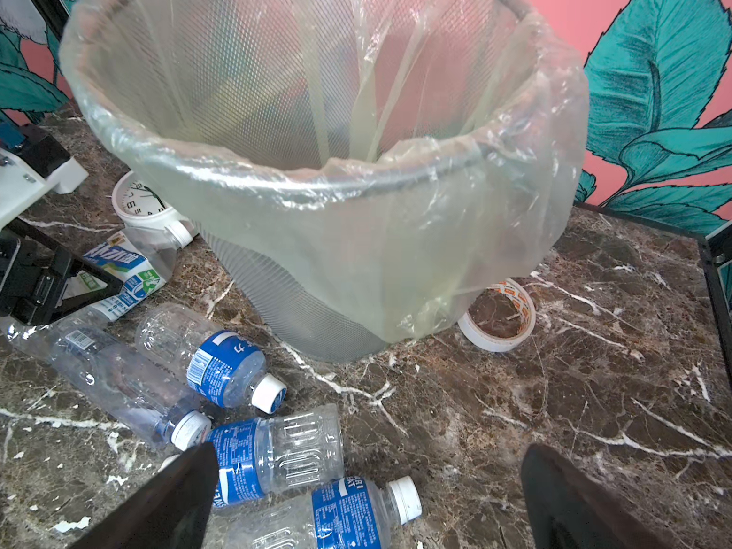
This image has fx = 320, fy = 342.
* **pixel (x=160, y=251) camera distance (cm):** 44.6
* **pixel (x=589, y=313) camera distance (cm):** 41.3
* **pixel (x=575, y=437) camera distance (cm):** 33.9
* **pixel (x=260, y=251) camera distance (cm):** 15.5
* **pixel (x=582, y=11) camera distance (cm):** 37.3
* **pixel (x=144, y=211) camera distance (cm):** 42.5
